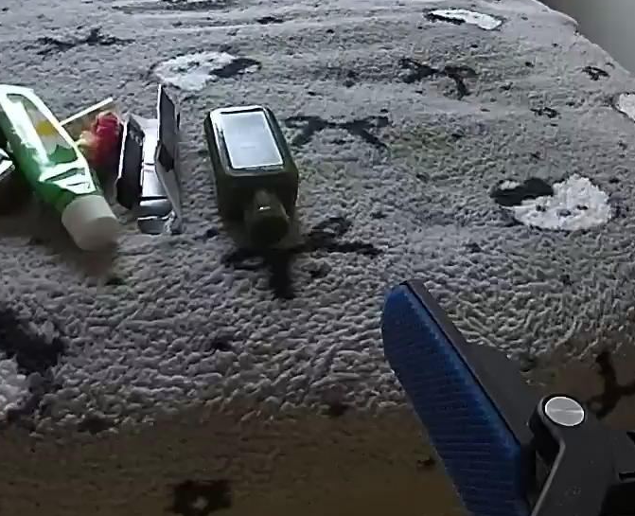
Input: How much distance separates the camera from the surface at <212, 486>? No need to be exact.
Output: Roughly 26 cm.
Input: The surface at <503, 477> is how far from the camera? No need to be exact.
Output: Depth: 8 cm.
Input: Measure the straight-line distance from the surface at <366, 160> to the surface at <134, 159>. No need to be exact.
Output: roughly 16 cm
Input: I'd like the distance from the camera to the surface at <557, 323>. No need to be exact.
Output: Depth: 31 cm.
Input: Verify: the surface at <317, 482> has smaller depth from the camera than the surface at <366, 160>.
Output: yes
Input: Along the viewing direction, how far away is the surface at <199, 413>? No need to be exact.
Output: Estimated at 26 cm.
